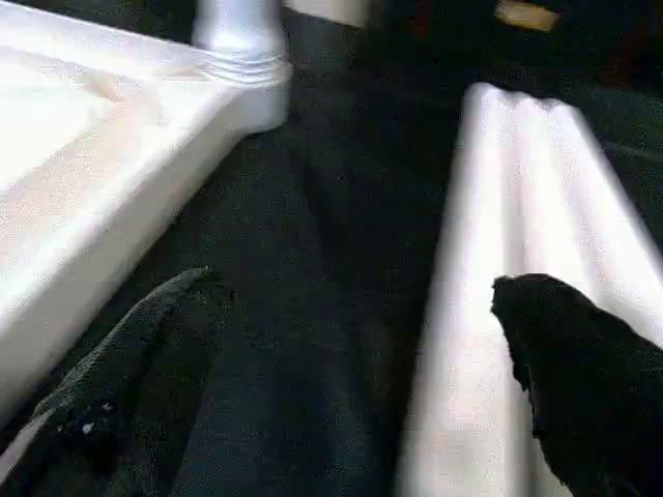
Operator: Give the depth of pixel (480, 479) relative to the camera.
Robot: 0.156 metres
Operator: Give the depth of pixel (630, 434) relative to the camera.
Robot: 0.061 metres
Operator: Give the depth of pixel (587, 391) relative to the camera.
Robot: 0.068 metres
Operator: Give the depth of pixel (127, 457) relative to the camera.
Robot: 0.066 metres
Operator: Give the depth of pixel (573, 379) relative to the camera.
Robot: 0.071 metres
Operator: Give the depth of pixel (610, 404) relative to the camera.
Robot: 0.065 metres
